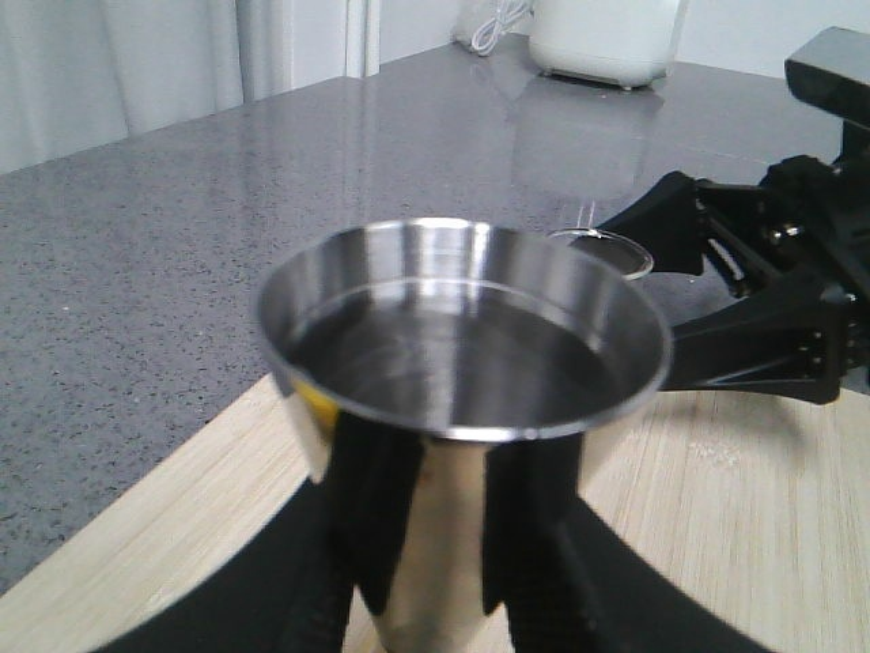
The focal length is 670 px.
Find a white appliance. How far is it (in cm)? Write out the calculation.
Pixel: (612, 41)
Opposite edges: (529, 44), (676, 44)
Size in the image = 676 - 529 = 147 px
Actual size ~ 20.2 cm
Depth = focal length * actual size / size in the image = 670 * 20.2 / 147 = 92.1 cm
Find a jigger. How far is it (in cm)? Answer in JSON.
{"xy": [451, 353], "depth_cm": 9.7}
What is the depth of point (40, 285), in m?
0.374
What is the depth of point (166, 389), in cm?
30.8
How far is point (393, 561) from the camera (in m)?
0.079
